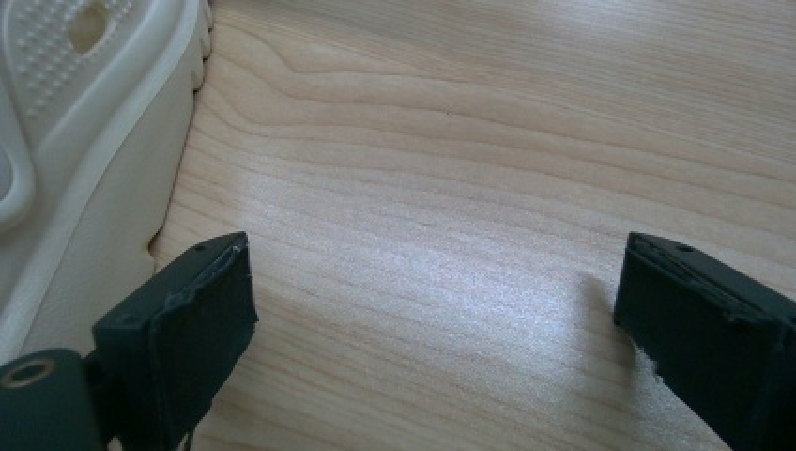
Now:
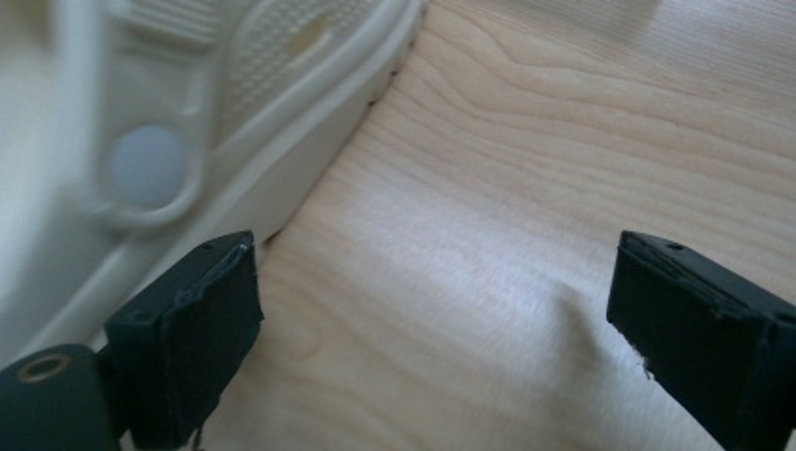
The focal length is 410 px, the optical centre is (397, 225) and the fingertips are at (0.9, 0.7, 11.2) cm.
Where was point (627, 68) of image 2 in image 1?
[403, 63]
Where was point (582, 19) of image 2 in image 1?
[363, 21]
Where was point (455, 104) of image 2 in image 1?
[231, 124]
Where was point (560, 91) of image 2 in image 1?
[336, 95]
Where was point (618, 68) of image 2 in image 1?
[394, 65]
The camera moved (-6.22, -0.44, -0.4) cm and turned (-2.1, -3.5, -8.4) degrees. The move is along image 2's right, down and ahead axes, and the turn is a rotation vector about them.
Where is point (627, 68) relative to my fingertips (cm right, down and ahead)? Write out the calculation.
Same point in image 1: (403, 63)
Lens distortion: small
With the camera's turn undone = (403, 63) rotated by (2.1, 3.5, 8.4) degrees = (454, 49)
Parallax in x = 454 - 627 = -173 px
Pixels from centre = 454 - 397 = 57 px
Depth = (focal length × move right - pixels from centre × move ahead) / parallax = (410 × (-6.22) - 57 × (-0.4)) / (-173) = (-2550.2 - (-22.8)) / (-173) = -2527.4 / (-173) = 14.6 cm
Right of the camera = (x - centre x) × depth / focal length = (627 - 397) × 14.6 / 410 = 8.2 cm
Down from the camera = (y - centre y) × depth / focal length = (68 - 225) × 14.6 / 410 = -5.6 cm
From the fingertips = (right, down, depth) - fingertips = (8.2, -5.6, 14.6) - (0.9, 0.7, 11.2) = (7.3, -6.3, 3.4) cm
Is that point where the fingertips would close? no
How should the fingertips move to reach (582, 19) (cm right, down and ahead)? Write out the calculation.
Same point in image 1: (363, 21)
Lens distortion: small
With the camera's turn undone = (363, 21) rotated by (2.1, 3.5, 8.4) degrees = (419, 1)
Parallax in x = 419 - 582 = -163 px
Pixels from centre = 419 - 397 = 22 px
Depth = (focal length × move right - pixels from centre × move ahead) / parallax = (410 × (-6.22) - 22 × (-0.4)) / (-163) = (-2550.2 - (-8.8)) / (-163) = -2541.4 / (-163) = 15.6 cm
Right of the camera = (x - centre x) × depth / focal length = (582 - 397) × 15.6 / 410 = 7.0 cm
Down from the camera = (y - centre y) × depth / focal length = (19 - 225) × 15.6 / 410 = -7.8 cm
From the fingertips = (right, down, depth) - fingertips = (7.0, -7.8, 15.6) - (0.9, 0.7, 11.2) = (6.1, -8.5, 4.4) cm
Is that point where the fingertips would close? no
